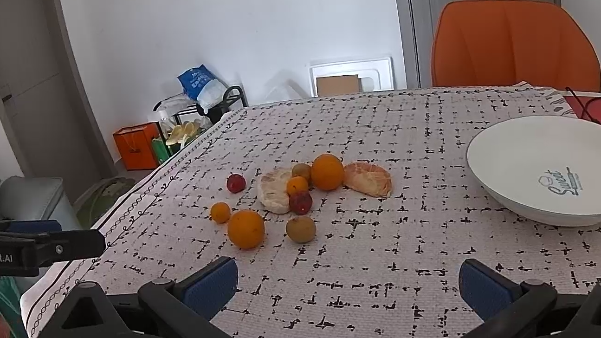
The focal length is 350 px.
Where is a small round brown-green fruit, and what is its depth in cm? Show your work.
Location: (301, 228)
Endpoints: (286, 229), (315, 229)
Size in the image = 315 − 286 = 29 px
Physical size ≈ 2.8 cm
Distance from the camera = focal length × physical size / size in the image = 350 × 2.8 / 29 = 33.8 cm
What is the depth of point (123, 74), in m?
2.162
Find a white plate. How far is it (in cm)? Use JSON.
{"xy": [564, 171], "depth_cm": 33.4}
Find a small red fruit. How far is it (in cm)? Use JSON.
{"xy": [237, 184], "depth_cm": 42.6}
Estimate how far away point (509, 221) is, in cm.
30.0
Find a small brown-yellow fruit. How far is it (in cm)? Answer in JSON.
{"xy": [301, 169], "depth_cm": 40.8}
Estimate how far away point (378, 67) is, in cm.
181.0
